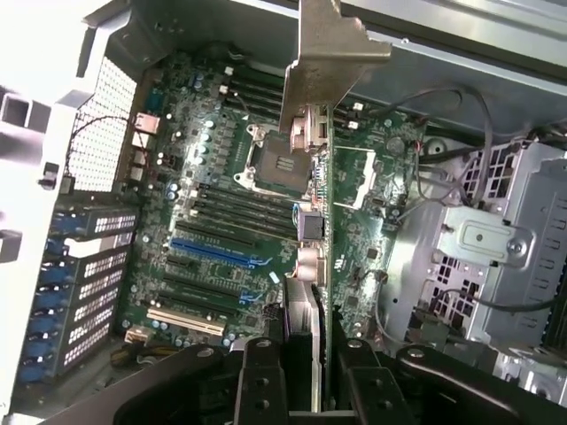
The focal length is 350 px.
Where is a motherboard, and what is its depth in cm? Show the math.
Pixel: (223, 186)
Opposite edges: (136, 191), (392, 246)
Size in pixels = sqrt((392 - 136)^2 + (246 - 191)^2) = 262 px
Physical size: about 29.3 cm
Depth = focal length * physical size / size in pixels = 350 * 29.3 / 262 = 39.1 cm
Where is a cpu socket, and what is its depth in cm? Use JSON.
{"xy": [276, 172], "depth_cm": 38.7}
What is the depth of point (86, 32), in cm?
24.8
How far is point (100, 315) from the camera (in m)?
0.353
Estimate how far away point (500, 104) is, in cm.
30.4
